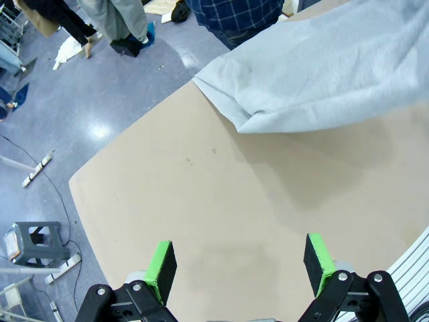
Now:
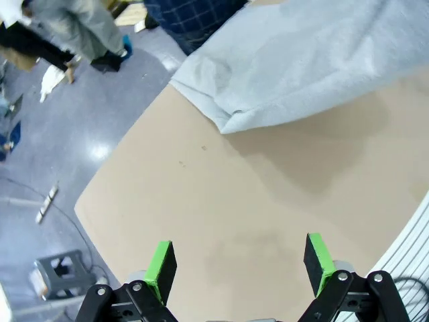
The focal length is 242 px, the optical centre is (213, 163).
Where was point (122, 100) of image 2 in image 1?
[134, 86]
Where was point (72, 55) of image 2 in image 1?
[94, 30]
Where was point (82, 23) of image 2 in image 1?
[111, 2]
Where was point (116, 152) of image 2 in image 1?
[123, 136]
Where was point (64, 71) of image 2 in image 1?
[83, 45]
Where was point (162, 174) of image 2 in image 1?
[166, 165]
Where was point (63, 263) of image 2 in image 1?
[40, 231]
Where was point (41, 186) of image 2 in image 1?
[36, 152]
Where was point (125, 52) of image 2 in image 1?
[147, 40]
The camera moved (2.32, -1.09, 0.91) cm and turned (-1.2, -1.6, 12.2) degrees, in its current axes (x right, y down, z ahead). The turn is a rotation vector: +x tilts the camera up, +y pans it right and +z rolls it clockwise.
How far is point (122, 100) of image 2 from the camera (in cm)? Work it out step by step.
In image 1: (134, 86)
Lens distortion: too large to triangulate
Estimated depth ≈ 172.7 cm
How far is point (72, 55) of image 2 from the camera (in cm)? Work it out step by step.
In image 1: (94, 30)
Lens distortion: too large to triangulate
Estimated depth ≈ 201.9 cm
